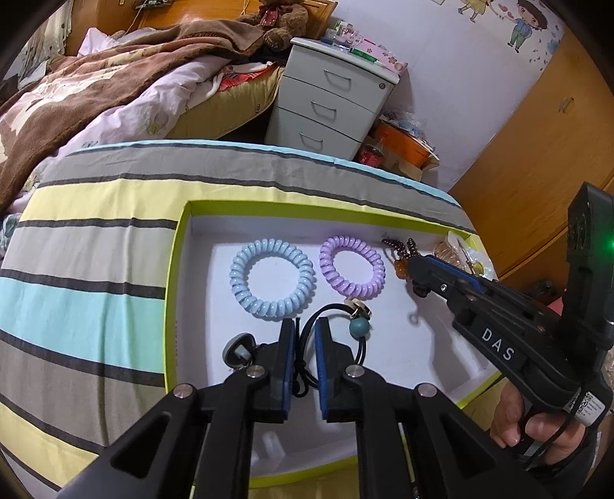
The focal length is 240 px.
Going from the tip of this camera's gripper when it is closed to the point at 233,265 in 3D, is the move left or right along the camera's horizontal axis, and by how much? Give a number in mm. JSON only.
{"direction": "left", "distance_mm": 43}

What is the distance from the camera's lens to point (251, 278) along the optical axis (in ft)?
0.48

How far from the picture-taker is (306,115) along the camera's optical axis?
786mm

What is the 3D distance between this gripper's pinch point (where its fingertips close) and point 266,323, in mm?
22

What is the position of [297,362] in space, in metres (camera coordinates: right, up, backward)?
(-0.004, -0.055, -0.124)

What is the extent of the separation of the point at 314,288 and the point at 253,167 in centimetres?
12.8

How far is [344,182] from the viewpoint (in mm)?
234

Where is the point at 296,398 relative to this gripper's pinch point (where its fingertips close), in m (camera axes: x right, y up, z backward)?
(-0.004, -0.041, 0.013)

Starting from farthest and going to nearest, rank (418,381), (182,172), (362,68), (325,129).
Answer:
(325,129), (362,68), (182,172), (418,381)

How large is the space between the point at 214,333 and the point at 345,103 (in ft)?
2.86

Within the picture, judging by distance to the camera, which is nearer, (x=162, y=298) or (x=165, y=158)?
(x=162, y=298)

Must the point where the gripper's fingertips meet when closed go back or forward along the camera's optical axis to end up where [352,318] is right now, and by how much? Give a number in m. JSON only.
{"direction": "forward", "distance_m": 0.020}

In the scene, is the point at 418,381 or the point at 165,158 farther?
the point at 165,158

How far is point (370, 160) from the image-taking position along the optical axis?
36.85 inches

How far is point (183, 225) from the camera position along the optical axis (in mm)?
121

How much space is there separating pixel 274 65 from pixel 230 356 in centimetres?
100.1

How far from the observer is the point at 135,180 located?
0.16 meters

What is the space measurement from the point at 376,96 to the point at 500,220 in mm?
649

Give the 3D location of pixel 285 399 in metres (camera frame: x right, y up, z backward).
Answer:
(-0.006, -0.045, -0.070)

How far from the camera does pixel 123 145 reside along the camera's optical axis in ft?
0.57

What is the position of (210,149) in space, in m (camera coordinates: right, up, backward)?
(-0.092, 0.113, -0.199)

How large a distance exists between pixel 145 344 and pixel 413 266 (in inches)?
7.17

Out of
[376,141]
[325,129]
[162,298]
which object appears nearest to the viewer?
[162,298]

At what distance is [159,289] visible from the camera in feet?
0.41

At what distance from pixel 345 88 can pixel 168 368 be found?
899 millimetres

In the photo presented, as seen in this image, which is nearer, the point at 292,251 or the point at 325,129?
the point at 292,251

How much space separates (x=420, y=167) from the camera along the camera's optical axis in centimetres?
100.5
